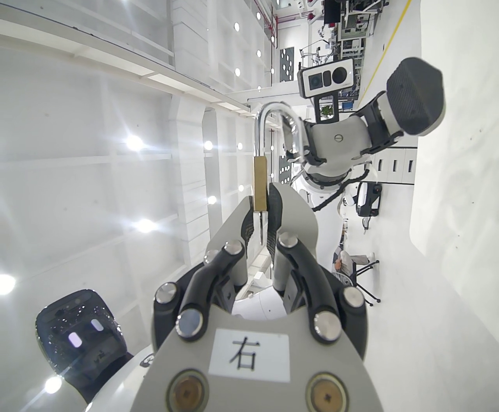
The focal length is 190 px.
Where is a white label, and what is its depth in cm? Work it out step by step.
Location: (239, 354)
Endpoints: (212, 352), (289, 358)
Apparent size = √((289 - 212)² + (358 - 352)²) = 77 px
Actual size ≈ 2.2 cm
Depth = focal length · actual size / apparent size = 190 · 2.2 / 77 = 5.4 cm
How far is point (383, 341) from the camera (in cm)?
250.0
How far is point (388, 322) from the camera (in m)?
2.47
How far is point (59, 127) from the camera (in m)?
2.22
